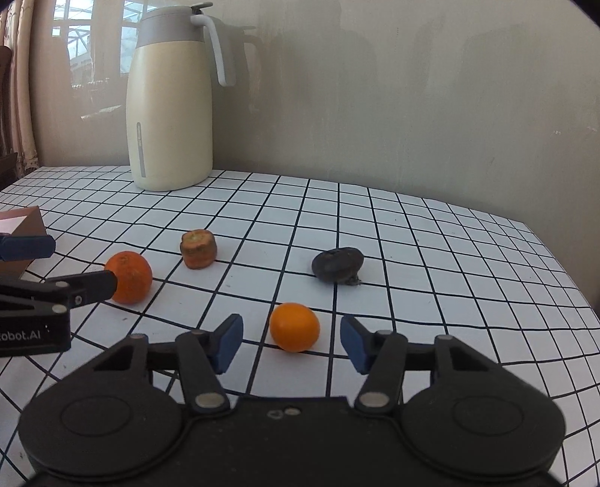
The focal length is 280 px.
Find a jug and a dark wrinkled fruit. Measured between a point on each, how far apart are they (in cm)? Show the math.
Jug: pixel (169, 97), depth ≈ 29.2 cm
Dark wrinkled fruit: pixel (340, 266), depth ≈ 22.0 cm
Gap across the image ≈ 28.7 cm
Depth gap = 29.2 - 22.0 = 7.2 cm
Straight-line distance = √(gap across the image² + depth gap²) = √(28.7² + 7.2²) = 29.6 cm
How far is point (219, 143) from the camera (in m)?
0.447
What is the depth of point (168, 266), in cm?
23.4
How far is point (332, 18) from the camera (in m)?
0.307
